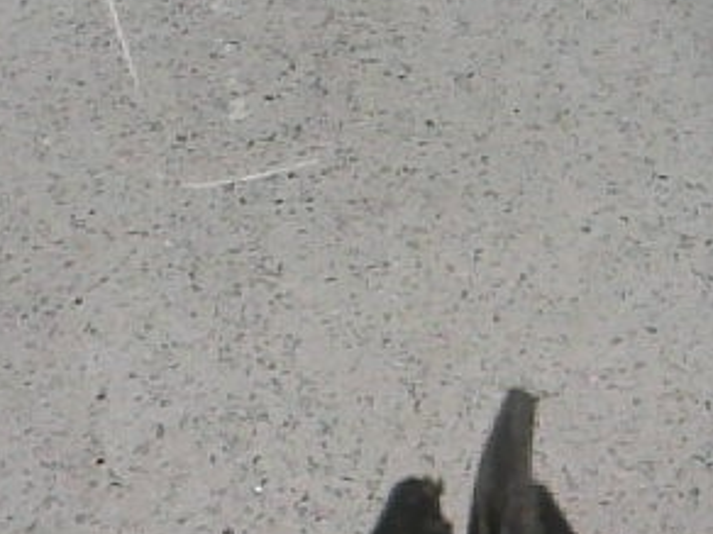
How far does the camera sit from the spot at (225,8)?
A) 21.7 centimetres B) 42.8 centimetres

B

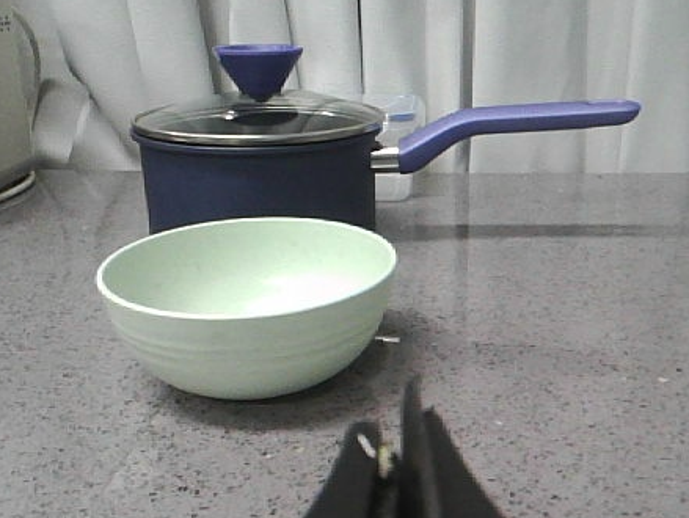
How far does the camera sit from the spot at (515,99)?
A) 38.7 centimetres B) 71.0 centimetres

B

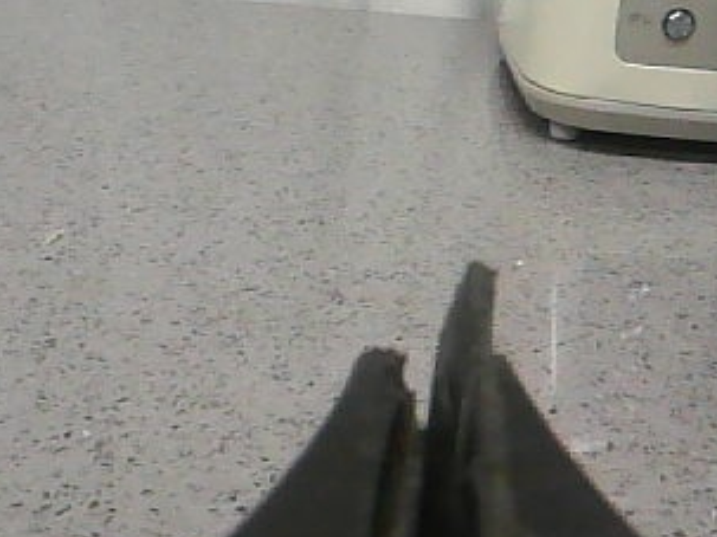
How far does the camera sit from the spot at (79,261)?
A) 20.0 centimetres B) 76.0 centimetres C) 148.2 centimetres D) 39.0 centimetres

D

